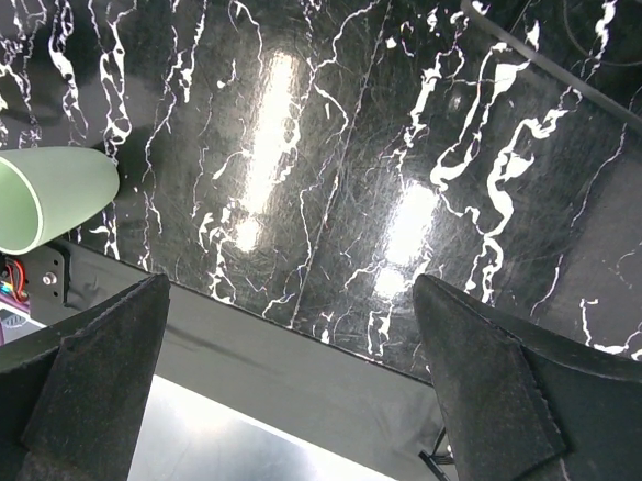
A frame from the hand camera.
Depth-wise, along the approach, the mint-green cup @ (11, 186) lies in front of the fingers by 174 mm.
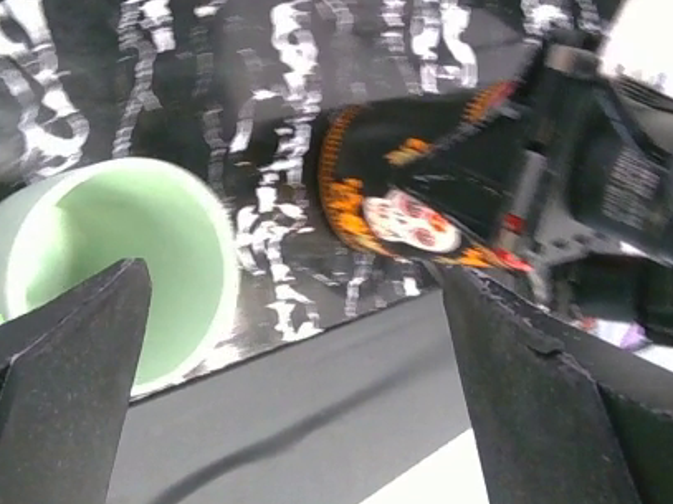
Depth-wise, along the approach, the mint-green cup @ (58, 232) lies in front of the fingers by 92 mm.
